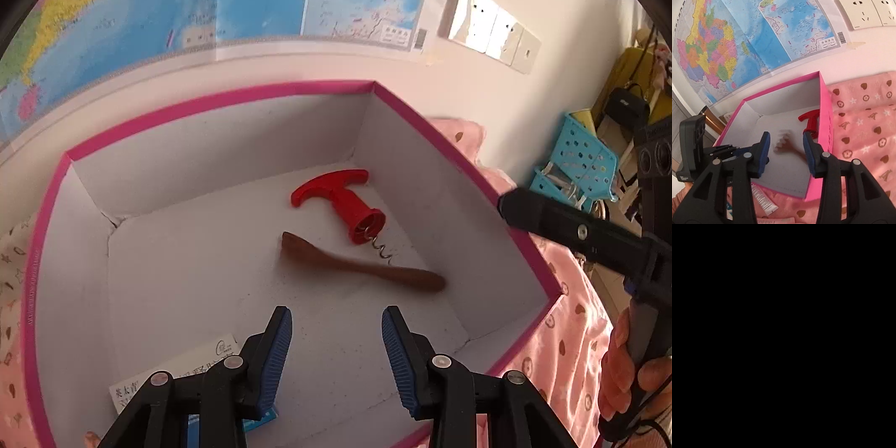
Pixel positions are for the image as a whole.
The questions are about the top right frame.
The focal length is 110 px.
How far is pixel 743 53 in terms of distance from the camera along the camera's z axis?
27.7 centimetres

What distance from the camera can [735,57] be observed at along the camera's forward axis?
29.4 cm

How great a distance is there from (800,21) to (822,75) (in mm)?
152

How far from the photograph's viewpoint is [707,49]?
0.956 ft

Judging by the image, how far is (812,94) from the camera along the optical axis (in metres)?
0.269

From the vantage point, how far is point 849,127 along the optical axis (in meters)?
0.208

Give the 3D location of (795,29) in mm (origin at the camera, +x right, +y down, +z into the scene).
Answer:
(25, -190, 189)

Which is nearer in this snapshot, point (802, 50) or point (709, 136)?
point (802, 50)

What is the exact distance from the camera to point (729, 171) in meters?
0.064

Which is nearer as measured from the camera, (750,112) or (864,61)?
(864,61)

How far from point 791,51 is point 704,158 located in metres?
0.306

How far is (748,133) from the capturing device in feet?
1.221

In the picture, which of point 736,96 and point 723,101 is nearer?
point 736,96

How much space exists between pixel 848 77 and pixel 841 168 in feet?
0.819

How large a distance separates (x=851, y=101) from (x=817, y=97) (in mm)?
95

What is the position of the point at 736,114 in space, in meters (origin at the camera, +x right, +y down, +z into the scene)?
(-0.165, 0.010, 0.345)

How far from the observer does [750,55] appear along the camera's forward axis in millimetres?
278
